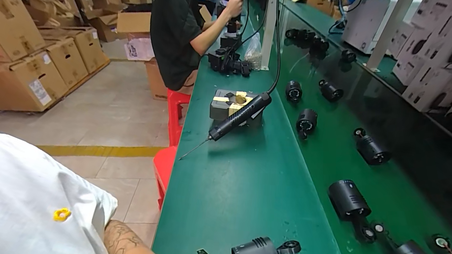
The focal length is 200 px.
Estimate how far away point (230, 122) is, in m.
0.52
